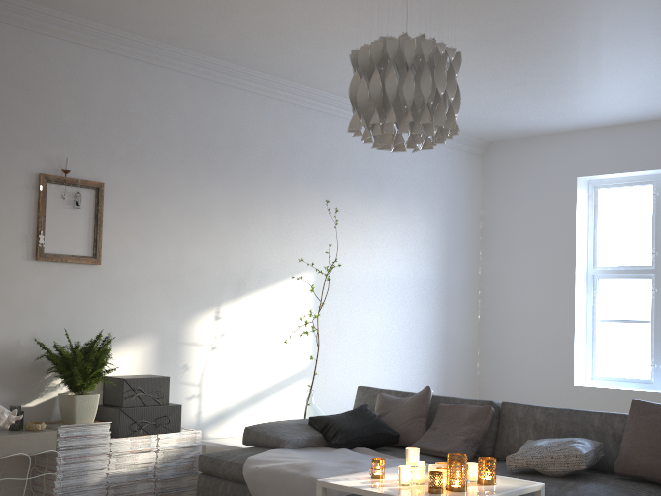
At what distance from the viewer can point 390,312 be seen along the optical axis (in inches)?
271

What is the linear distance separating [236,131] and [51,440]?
7.72 ft

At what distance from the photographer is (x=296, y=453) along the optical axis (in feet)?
15.3

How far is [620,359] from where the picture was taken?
280 inches

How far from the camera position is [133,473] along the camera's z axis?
4799 millimetres

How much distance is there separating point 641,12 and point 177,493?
3625 millimetres

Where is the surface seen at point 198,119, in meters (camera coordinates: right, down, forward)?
(-0.83, -0.81, 5.55)

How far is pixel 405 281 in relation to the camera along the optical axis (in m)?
7.03

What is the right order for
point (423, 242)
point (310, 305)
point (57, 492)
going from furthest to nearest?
point (423, 242), point (310, 305), point (57, 492)

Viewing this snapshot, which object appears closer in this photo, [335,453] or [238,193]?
[335,453]

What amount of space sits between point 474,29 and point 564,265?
2996 millimetres

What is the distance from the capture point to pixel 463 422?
16.2ft

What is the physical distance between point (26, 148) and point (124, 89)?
737mm

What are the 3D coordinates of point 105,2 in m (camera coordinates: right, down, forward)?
(-1.17, -1.27, 4.61)

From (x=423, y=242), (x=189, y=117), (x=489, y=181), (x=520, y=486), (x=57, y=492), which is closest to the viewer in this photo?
(x=520, y=486)

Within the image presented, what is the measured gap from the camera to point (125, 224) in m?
5.12

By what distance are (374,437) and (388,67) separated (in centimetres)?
277

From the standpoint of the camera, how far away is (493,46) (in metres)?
5.12

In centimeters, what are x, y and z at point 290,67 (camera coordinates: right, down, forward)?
(-26, -116, 570)

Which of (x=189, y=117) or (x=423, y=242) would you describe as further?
(x=423, y=242)

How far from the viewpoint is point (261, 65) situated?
567cm

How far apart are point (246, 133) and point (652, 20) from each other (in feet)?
8.50

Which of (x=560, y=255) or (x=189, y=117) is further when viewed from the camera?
(x=560, y=255)
